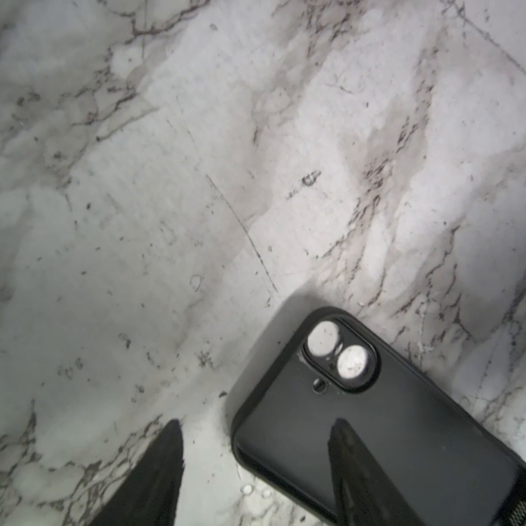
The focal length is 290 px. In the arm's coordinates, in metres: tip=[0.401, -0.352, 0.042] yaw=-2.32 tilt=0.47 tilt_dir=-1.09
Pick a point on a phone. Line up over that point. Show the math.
Phone: at (337, 373)
Where the gripper would land: (237, 392)
Error right in the image ≈ 0.045 m
Error up in the image ≈ 0.005 m
Image right, in the arm's axes = (cos(yaw), sin(yaw)) = (cos(-2.32), sin(-2.32)) = (-0.681, -0.732)
Image up, in the arm's axes = (-sin(yaw), cos(yaw)) = (0.732, -0.681)
Move = error right * image right + error up * image up = 0.045 * (-0.681, -0.732) + 0.005 * (0.732, -0.681) = (-0.027, -0.036) m
Target = tip + move = (0.401, -0.352) + (-0.027, -0.036) = (0.374, -0.388) m
Length of the move = sqrt((-0.027)^2 + (-0.036)^2) = 0.045 m
Lined up before moving (within 0.02 m)? 0.045 >= 0.02, so no
